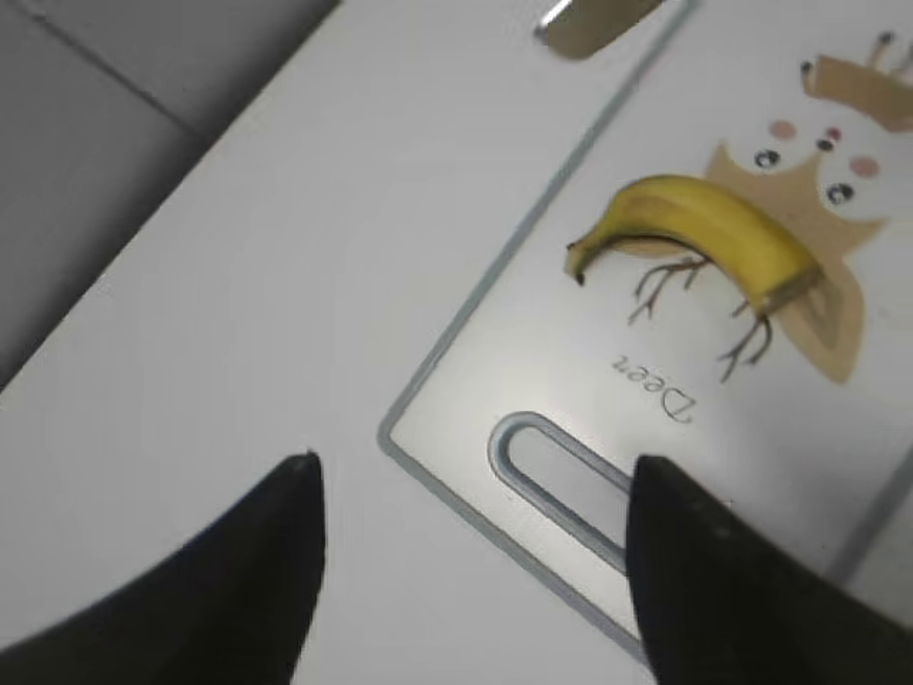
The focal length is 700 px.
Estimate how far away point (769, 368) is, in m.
0.34
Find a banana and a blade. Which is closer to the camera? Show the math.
Banana: pixel (686, 210), depth: about 33.6 cm
Blade: pixel (578, 27), depth: about 42.0 cm
Depths: 33.6 < 42.0
Answer: banana
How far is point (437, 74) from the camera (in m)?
0.45
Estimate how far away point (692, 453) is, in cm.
34.4
